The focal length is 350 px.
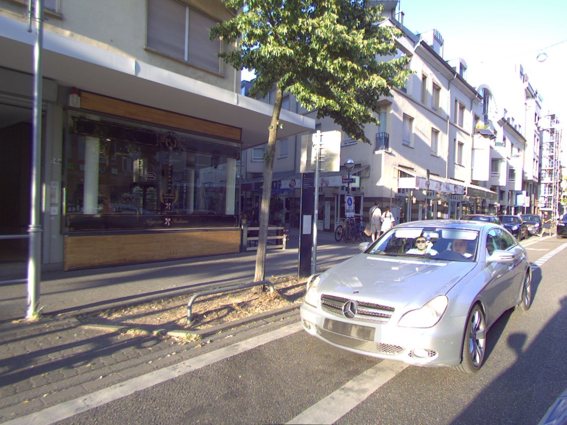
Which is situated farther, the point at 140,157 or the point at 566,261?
the point at 140,157

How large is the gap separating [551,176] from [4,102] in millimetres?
67827

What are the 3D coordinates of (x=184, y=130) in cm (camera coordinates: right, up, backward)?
(-255, 203, -917)

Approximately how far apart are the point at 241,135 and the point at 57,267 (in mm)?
5693

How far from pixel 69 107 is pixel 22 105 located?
764 millimetres

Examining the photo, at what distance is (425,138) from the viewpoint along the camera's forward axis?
20414 mm

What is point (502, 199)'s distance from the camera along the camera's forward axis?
34.3 metres

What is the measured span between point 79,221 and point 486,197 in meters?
32.7

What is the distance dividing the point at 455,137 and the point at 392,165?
9567mm

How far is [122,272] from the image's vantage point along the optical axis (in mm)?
7496

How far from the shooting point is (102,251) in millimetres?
7892

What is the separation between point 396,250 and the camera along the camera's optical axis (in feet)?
18.0

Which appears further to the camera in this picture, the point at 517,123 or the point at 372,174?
the point at 517,123

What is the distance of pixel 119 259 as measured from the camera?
815 centimetres

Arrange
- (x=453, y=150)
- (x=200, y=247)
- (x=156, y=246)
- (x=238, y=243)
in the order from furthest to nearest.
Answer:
(x=453, y=150) > (x=238, y=243) > (x=200, y=247) > (x=156, y=246)

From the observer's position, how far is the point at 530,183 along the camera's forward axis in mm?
47217

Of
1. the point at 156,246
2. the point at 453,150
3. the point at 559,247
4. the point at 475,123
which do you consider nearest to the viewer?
the point at 156,246

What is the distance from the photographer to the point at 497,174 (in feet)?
106

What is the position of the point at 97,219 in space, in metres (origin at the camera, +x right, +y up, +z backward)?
(-4.00, -0.14, -7.80)

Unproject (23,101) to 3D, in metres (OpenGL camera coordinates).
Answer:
(-4.91, 2.03, -6.86)

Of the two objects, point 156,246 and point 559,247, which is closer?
point 156,246

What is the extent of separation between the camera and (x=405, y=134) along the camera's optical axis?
19081mm

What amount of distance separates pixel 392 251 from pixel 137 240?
6080 mm
